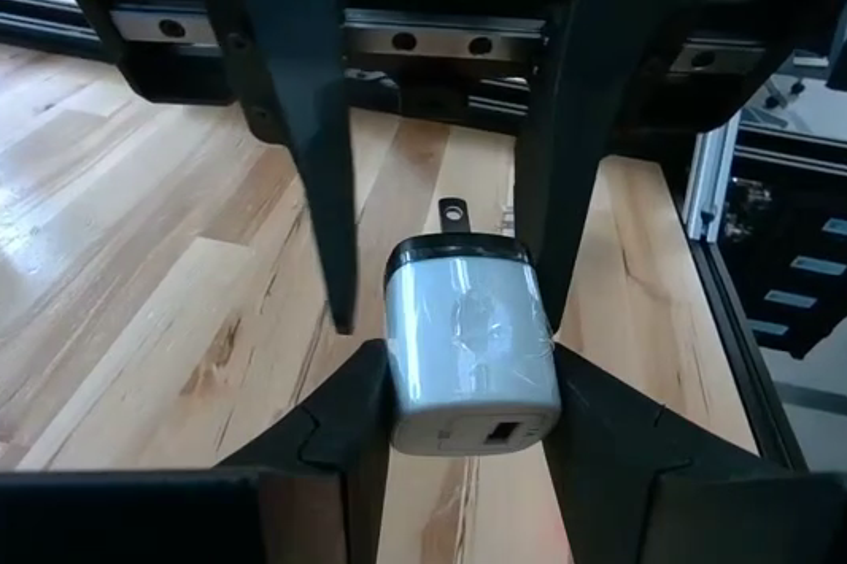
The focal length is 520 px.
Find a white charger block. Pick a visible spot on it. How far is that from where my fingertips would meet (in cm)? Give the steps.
Where the fingertips would meet: at (462, 375), depth ≈ 11.0 cm
White charger block: at (471, 361), depth ≈ 8.2 cm
Forward = object depth - fingertip depth = 8.2 - 11.0 = -2.8 cm
Right of the fingertips ≈ -0.1 cm
Down from the fingertips ≈ -0.7 cm
Total distance = sqrt(forward^2 + right^2 + down^2) = sqrt((-2.8)^2 + (-0.1)^2 + (-0.7)^2) = 2.9 cm
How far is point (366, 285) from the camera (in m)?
0.299
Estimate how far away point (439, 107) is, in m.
0.162
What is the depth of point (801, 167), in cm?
43.4
